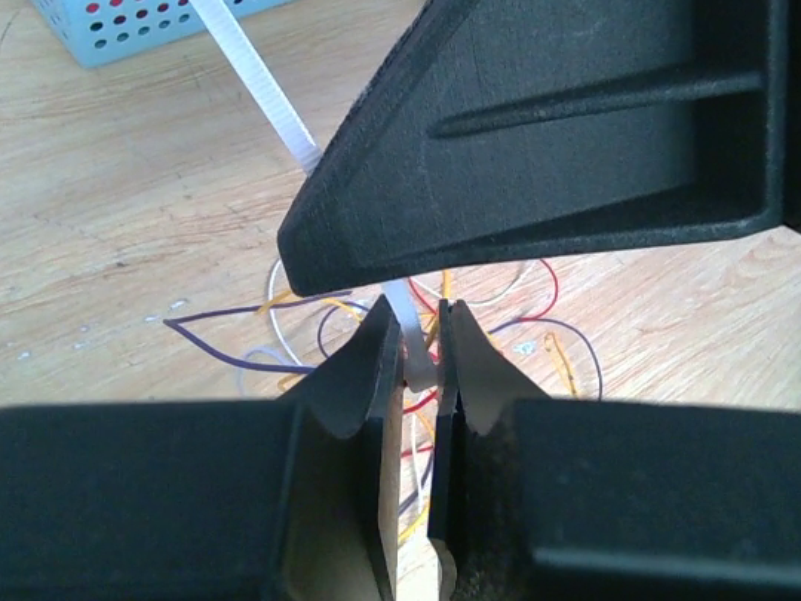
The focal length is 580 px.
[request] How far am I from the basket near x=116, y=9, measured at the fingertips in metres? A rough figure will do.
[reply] 0.33 meters
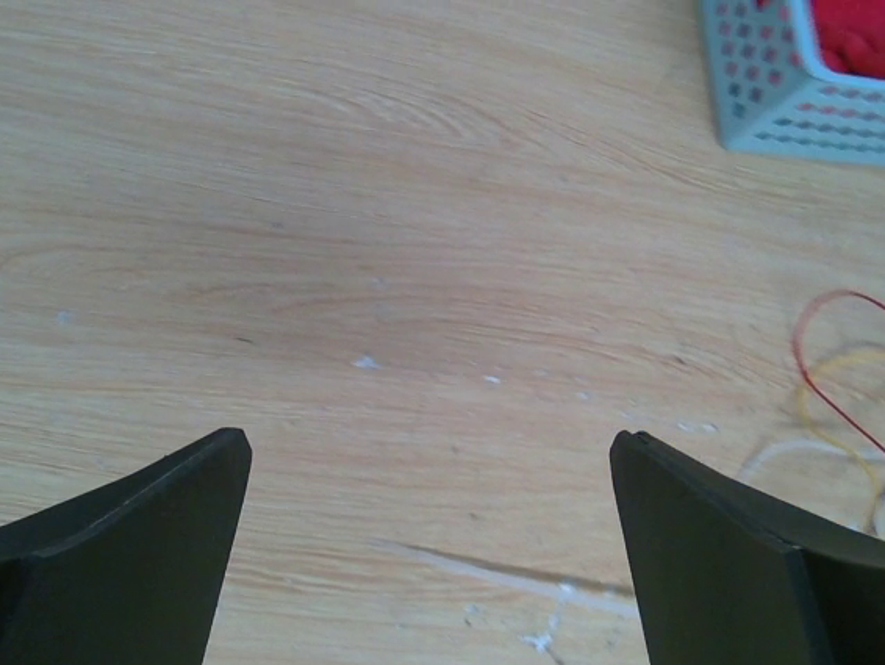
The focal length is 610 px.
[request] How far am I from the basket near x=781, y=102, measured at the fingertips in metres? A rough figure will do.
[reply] 0.33 meters
